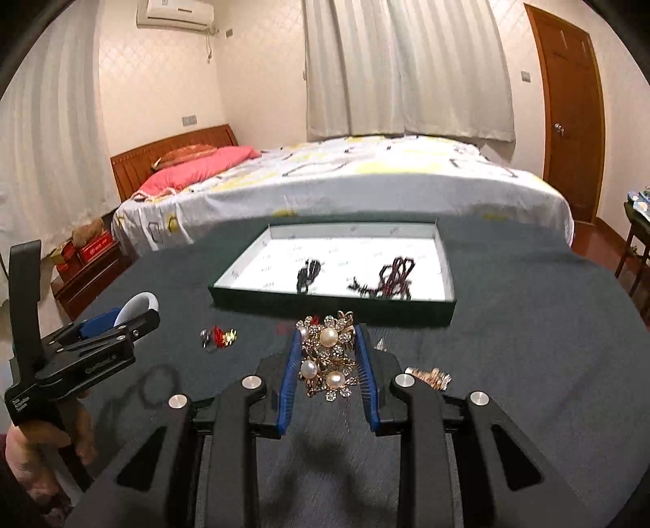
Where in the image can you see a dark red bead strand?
(391, 275)

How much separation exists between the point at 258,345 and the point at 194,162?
144.5 centimetres

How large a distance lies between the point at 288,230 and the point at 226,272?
162 millimetres

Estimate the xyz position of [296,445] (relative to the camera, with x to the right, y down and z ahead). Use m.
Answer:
(-0.026, 0.144, 0.171)

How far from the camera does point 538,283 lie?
0.888 ft

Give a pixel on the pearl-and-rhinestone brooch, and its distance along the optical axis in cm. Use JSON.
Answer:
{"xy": [326, 359], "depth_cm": 11.7}

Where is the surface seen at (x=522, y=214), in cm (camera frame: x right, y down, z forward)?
(49.9, -15.0, 48.4)

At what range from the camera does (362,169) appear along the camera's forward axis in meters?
0.661

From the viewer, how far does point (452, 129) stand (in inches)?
57.15

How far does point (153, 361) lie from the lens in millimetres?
261

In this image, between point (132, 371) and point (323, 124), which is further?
point (323, 124)

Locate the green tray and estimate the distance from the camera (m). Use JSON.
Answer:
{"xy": [325, 302], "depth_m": 0.281}

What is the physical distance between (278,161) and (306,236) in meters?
0.927

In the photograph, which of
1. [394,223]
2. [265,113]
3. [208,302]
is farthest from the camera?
[265,113]

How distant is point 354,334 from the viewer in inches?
4.67

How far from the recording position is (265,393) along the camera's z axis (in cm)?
7.4

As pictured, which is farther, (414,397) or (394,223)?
(394,223)

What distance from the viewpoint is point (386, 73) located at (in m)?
1.368

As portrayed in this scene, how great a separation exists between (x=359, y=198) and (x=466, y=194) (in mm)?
279

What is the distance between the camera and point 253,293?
30.8cm
